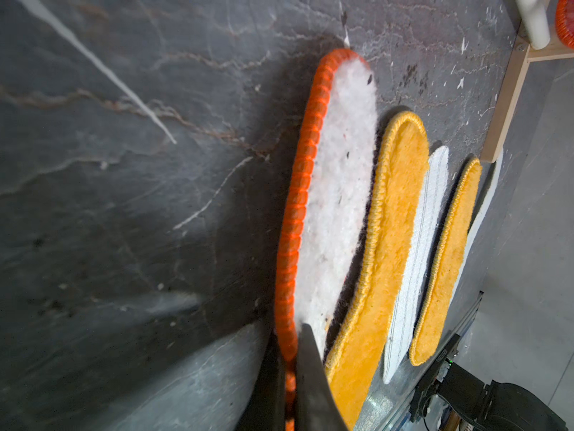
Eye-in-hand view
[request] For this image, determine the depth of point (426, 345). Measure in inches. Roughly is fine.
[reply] 12
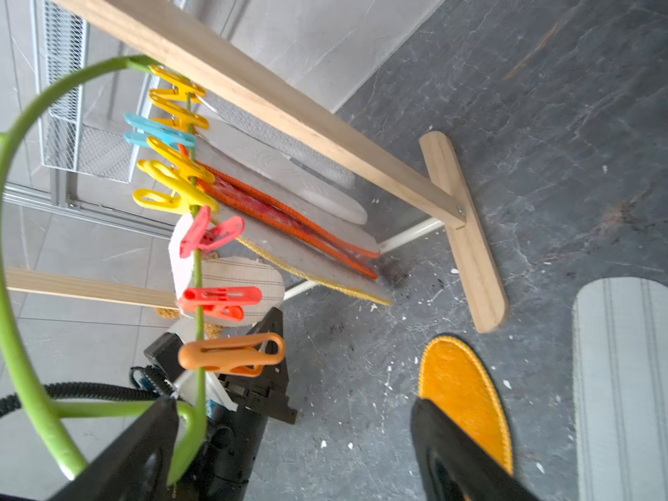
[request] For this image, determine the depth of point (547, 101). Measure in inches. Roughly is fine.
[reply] 12
